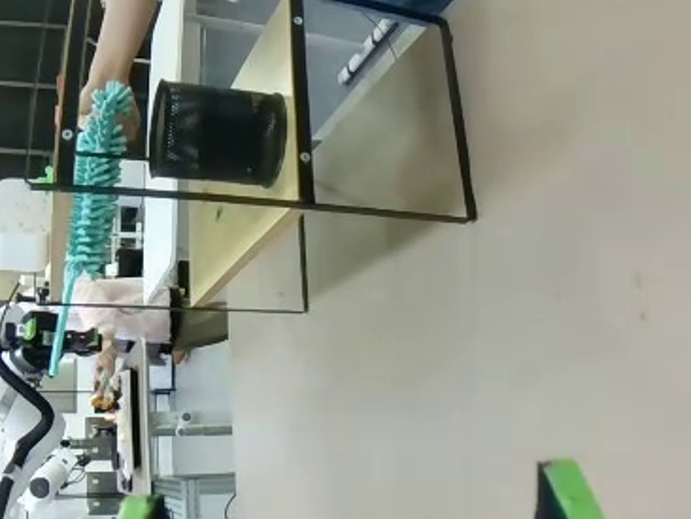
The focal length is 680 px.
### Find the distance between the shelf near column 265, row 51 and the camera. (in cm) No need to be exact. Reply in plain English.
The depth of the shelf near column 265, row 51 is 60 cm.

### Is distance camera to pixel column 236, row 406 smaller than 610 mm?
no

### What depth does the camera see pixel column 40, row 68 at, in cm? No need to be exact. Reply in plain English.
Pixel column 40, row 68 appears at a camera distance of 528 cm.

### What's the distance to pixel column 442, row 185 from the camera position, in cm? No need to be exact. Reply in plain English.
In camera coordinates, pixel column 442, row 185 has a depth of 63 cm.

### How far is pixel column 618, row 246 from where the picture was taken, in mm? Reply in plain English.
The estimated depth of pixel column 618, row 246 from the camera is 423 mm.

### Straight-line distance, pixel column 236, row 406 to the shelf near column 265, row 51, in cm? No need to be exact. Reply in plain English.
A straight line from pixel column 236, row 406 to the shelf near column 265, row 51 would be 78 cm long.

